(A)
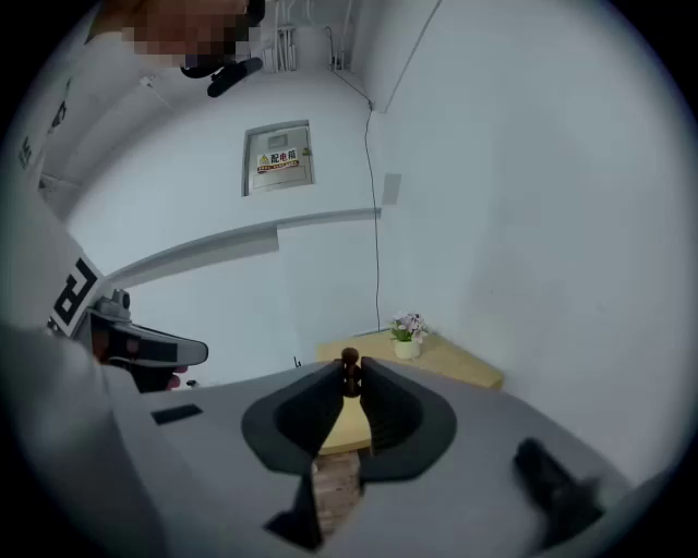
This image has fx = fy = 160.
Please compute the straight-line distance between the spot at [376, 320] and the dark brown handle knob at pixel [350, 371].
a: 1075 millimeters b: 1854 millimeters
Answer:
a
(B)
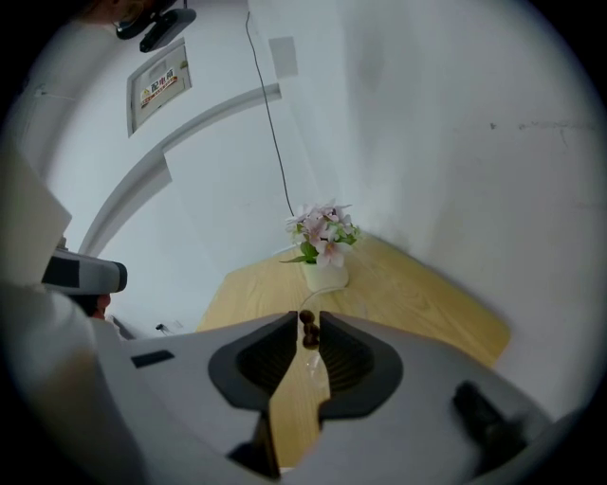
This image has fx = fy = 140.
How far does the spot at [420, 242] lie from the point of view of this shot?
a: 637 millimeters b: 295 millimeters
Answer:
b
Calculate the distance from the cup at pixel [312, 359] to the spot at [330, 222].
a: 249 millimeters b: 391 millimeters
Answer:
a
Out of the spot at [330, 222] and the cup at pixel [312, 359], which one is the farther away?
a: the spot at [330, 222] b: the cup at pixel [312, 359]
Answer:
a
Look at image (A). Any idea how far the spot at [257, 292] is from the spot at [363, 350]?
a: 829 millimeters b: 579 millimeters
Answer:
a
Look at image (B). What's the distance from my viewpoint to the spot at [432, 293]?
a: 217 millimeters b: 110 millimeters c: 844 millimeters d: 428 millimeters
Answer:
a
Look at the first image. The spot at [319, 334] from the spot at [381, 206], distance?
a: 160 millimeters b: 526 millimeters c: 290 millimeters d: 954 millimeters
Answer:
d
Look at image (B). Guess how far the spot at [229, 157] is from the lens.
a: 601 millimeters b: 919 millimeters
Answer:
a
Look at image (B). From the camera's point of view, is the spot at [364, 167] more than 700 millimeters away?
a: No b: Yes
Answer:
a
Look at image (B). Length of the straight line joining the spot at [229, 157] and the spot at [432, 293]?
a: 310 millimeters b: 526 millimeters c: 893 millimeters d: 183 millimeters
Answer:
c
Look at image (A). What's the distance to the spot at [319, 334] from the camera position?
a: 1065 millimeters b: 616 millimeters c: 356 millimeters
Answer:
a
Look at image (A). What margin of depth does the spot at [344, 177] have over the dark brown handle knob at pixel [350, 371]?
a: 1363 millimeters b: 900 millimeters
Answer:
b
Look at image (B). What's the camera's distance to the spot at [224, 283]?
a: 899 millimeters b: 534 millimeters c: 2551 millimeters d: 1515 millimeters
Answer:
b
